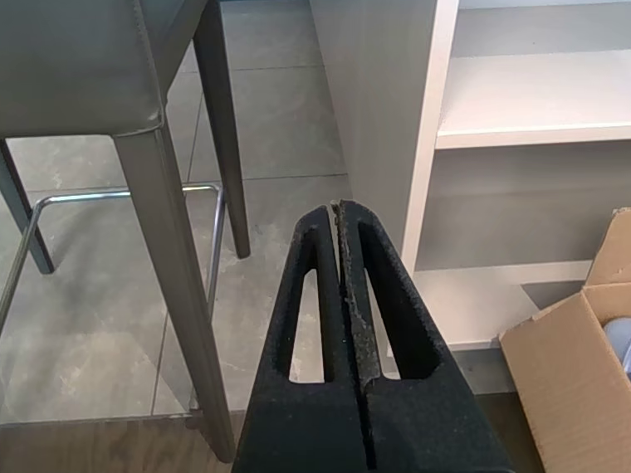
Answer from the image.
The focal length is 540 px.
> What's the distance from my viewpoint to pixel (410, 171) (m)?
0.571
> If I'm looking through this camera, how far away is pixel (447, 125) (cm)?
54.2
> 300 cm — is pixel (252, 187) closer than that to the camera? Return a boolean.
True
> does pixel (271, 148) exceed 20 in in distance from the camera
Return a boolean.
True
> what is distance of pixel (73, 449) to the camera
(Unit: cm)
78.2
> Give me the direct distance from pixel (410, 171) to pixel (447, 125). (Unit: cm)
6.0
